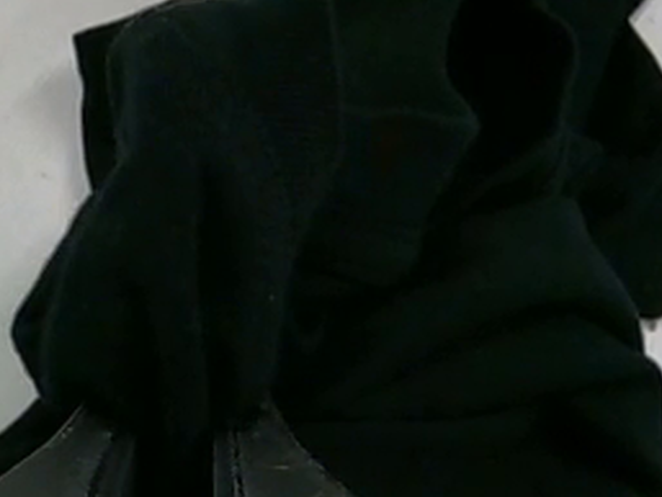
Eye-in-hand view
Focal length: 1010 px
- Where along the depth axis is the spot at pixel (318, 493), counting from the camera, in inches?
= 3.7
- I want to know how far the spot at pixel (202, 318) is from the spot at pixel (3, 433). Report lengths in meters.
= 0.214
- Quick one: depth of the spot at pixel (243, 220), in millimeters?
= 123
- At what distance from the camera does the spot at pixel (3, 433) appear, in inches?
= 12.2
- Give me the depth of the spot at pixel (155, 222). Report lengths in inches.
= 4.7
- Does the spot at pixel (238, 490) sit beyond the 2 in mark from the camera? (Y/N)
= Y
